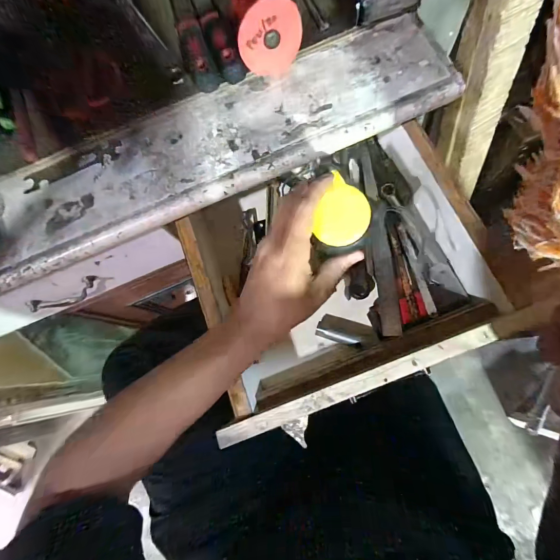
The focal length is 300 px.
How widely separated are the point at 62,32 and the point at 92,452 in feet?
1.785

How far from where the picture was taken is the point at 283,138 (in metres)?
0.364

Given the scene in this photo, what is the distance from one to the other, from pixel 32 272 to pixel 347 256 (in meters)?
0.386

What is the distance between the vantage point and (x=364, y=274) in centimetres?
42.0

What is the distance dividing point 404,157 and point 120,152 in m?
0.380

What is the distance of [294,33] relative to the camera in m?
0.353

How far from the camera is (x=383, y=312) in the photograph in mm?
397

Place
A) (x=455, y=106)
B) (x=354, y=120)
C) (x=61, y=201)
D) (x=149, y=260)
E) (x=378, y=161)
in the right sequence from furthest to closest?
(x=455, y=106) → (x=149, y=260) → (x=378, y=161) → (x=61, y=201) → (x=354, y=120)

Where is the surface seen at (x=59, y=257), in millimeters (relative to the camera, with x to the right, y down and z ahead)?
(-271, -28, 379)

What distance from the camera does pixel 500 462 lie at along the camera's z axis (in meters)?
0.855

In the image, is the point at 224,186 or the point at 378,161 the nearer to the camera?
the point at 224,186

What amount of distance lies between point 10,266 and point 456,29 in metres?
0.759

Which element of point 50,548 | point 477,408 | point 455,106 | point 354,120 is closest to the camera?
point 50,548

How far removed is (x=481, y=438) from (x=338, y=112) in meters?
1.006

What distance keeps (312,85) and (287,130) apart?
0.066 metres

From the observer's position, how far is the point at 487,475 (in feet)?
2.776

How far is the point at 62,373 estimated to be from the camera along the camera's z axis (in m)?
0.712

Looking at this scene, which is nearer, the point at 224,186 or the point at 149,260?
the point at 224,186

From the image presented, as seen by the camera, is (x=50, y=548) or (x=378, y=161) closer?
(x=50, y=548)

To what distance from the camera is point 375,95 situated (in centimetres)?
35.8

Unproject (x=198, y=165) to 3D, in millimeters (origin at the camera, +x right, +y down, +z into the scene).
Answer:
(-98, -139, 370)

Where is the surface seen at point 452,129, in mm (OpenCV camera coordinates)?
(395, -344, 684)

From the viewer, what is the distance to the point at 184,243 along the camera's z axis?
397mm
